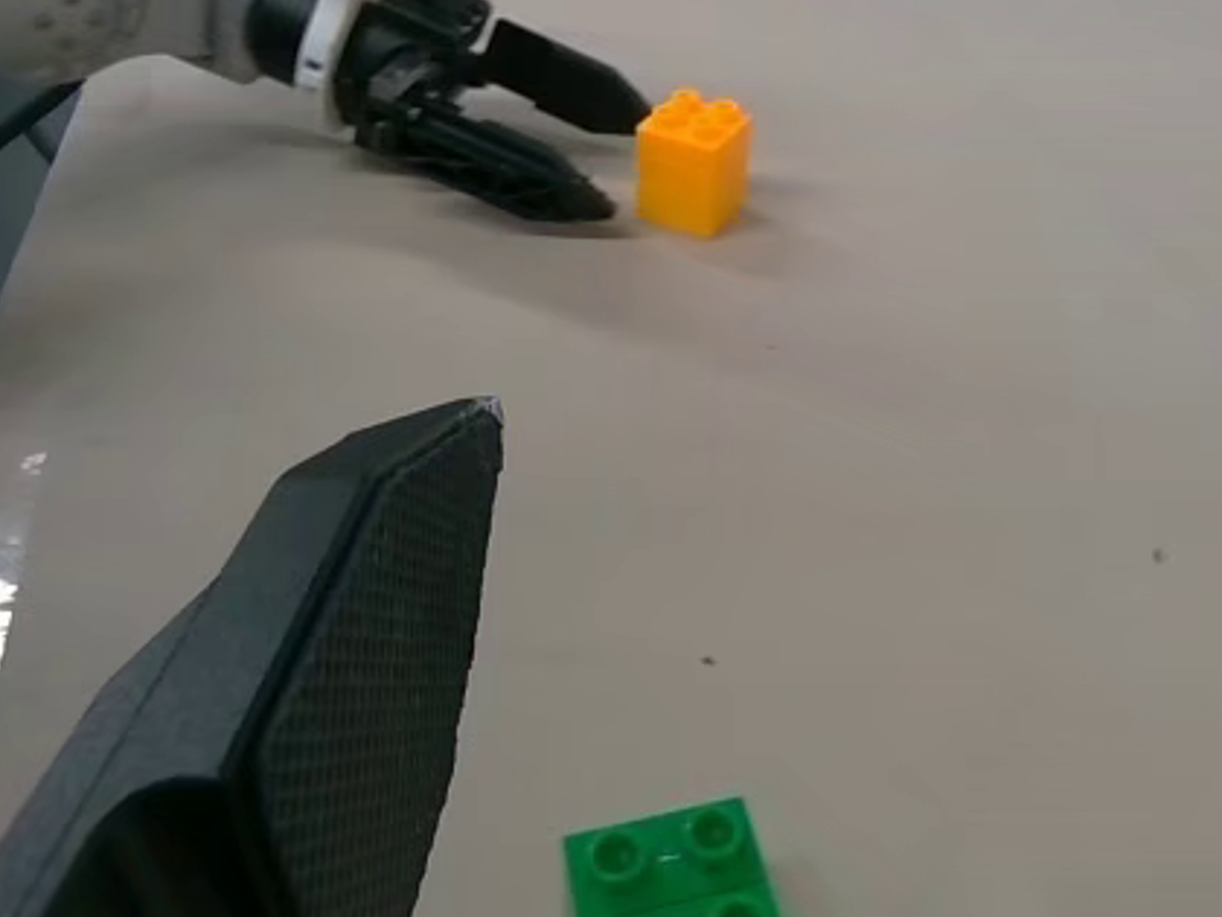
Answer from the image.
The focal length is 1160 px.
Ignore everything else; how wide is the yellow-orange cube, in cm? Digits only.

3.8

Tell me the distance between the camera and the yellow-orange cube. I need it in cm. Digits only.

39.1

